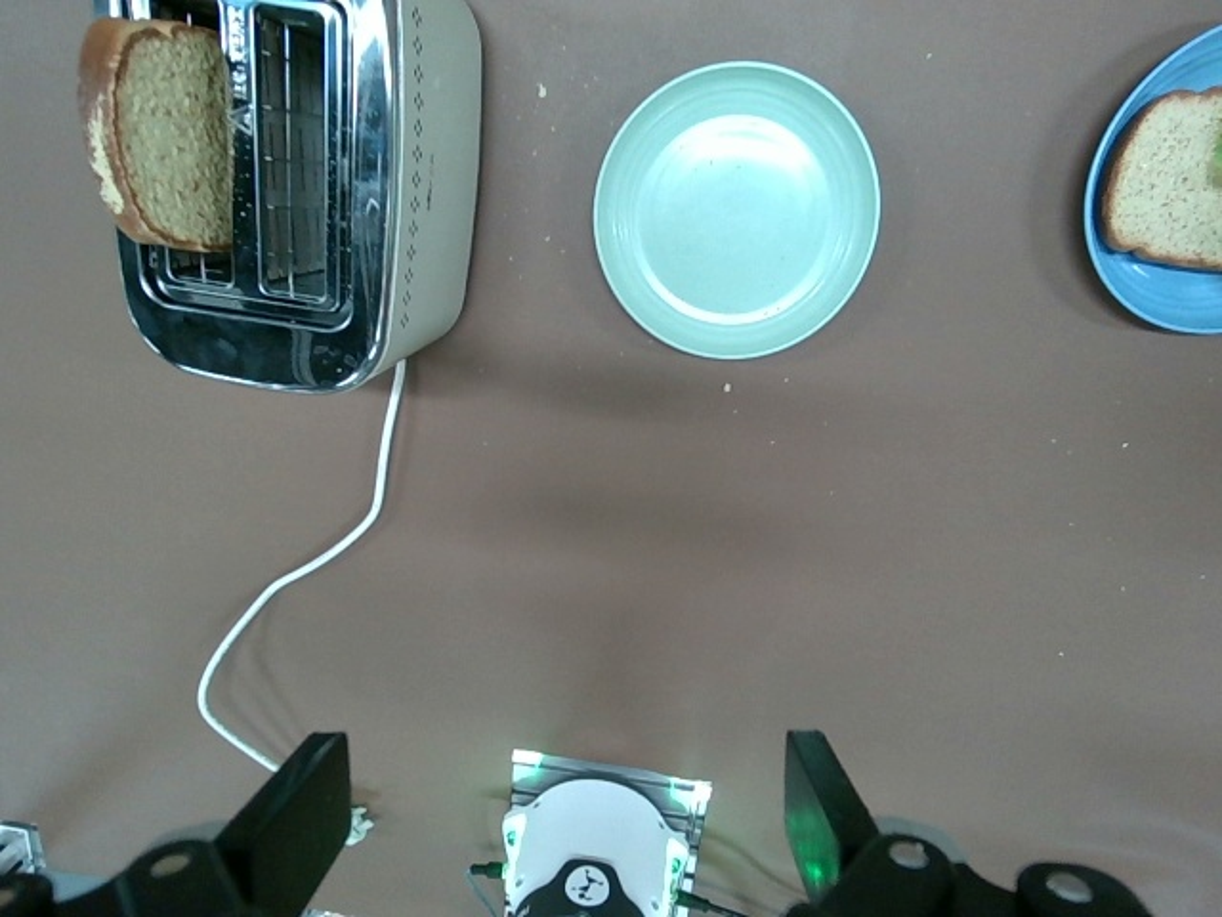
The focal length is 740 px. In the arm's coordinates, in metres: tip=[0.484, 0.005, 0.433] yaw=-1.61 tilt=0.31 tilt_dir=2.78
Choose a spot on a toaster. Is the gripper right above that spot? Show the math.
Toaster: at (354, 119)
Going straight down, the gripper lands at: (657, 340)
Error right in the picture ~ -0.142 m
Error up in the picture ~ 0.147 m
Picture right, in the arm's axes = (cos(yaw), sin(yaw)) = (cos(-1.61), sin(-1.61)) = (-0.039, -0.999)
Picture up, in the arm's axes = (-sin(yaw), cos(yaw)) = (0.999, -0.039)
Move = error right * picture right + error up * picture up = -0.142 * (-0.039, -0.999) + 0.147 * (0.999, -0.039) = (0.152, 0.136) m
Goal = tip + move = (0.484, 0.005) + (0.152, 0.136) = (0.636, 0.141) m
Distance to move = sqrt(0.152**2 + 0.136**2) = 0.204 m
Lined up (within 0.02 m)? 0.204 >= 0.02, so no
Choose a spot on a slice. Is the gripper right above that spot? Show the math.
Slice: at (155, 77)
Going straight down, the gripper lands at: (657, 340)
Error right in the picture ~ -0.226 m
Error up in the picture ~ 0.165 m
Picture right, in the arm's axes = (cos(yaw), sin(yaw)) = (cos(-1.61), sin(-1.61)) = (-0.039, -0.999)
Picture up, in the arm's axes = (-sin(yaw), cos(yaw)) = (0.999, -0.039)
Move = error right * picture right + error up * picture up = -0.226 * (-0.039, -0.999) + 0.165 * (0.999, -0.039) = (0.174, 0.219) m
Goal = tip + move = (0.484, 0.005) + (0.174, 0.219) = (0.658, 0.224) m
Distance to move = sqrt(0.174**2 + 0.219**2) = 0.280 m
Lined up (within 0.02 m)? 0.280 >= 0.02, so no
